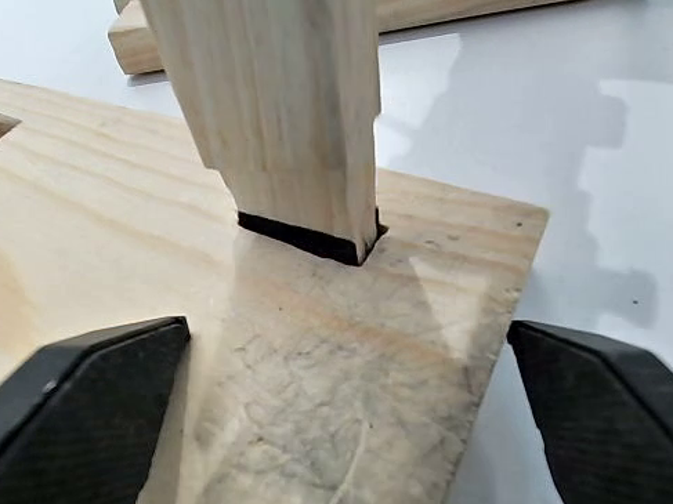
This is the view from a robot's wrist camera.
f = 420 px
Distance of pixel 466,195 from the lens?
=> approximately 11.3 centimeters
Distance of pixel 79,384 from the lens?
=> approximately 6.3 centimeters
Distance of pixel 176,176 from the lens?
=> approximately 13.7 centimeters
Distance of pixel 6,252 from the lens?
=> approximately 12.3 centimeters
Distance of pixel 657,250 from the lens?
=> approximately 13.3 centimeters
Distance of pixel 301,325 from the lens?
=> approximately 9.5 centimeters
